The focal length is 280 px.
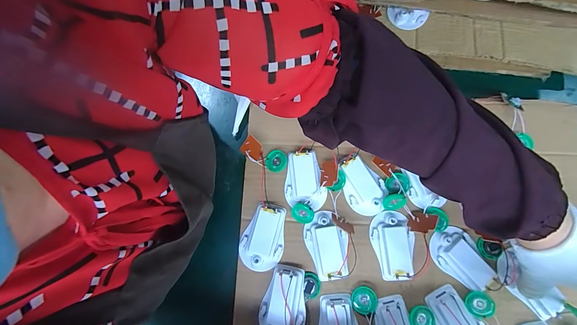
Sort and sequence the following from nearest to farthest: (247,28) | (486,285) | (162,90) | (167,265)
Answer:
(247,28)
(162,90)
(167,265)
(486,285)

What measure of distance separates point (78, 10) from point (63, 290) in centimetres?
16.7

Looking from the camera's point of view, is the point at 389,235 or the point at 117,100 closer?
the point at 117,100

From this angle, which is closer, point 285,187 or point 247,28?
point 247,28

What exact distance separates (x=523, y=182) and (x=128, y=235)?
1.031 feet

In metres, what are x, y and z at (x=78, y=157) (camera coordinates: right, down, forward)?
(-0.126, -0.003, 0.166)

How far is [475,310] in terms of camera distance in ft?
1.042

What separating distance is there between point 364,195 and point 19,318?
1.038 ft

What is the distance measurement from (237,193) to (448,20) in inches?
14.71

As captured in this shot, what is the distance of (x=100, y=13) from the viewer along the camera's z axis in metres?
0.132

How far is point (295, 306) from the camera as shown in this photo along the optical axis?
1.023 ft

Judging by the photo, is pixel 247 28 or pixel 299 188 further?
pixel 299 188

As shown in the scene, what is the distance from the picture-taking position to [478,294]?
31.7cm

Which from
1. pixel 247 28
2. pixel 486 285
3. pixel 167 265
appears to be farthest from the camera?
pixel 486 285

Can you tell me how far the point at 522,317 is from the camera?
32.0 cm

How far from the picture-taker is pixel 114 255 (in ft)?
0.682

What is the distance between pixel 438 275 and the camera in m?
0.332

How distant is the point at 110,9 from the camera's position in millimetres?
134

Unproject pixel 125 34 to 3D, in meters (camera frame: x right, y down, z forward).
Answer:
(-0.085, -0.067, 0.144)

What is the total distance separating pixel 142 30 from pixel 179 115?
3.37 inches

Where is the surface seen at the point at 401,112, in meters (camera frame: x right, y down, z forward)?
(0.078, -0.034, 0.189)

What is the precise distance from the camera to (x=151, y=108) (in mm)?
197

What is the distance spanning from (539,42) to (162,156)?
0.487 meters
